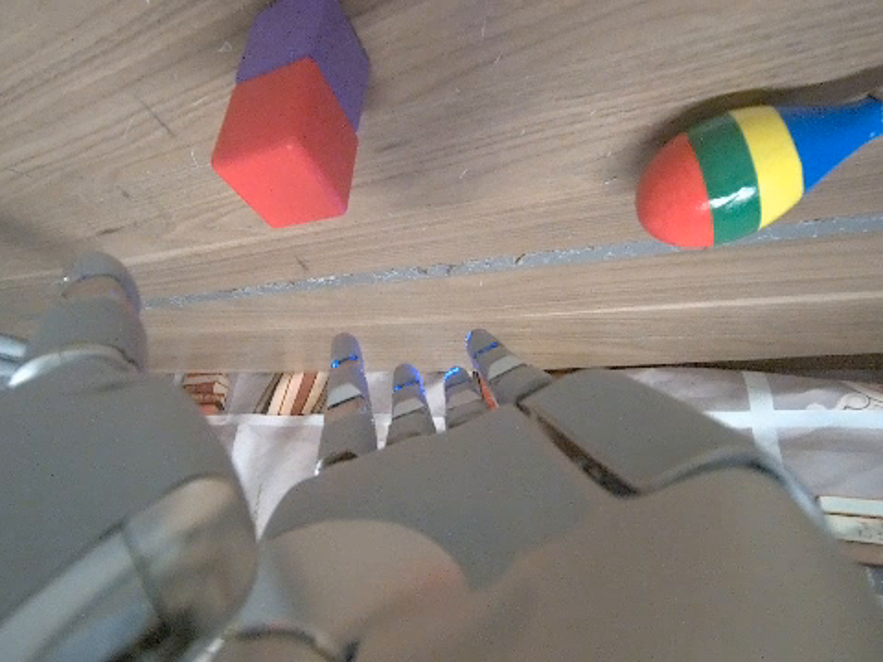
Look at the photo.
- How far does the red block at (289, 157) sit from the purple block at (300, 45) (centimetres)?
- 4.7 centimetres
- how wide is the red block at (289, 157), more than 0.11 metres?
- No
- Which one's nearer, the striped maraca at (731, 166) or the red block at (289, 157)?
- The red block
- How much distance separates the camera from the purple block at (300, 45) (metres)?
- 0.161 metres
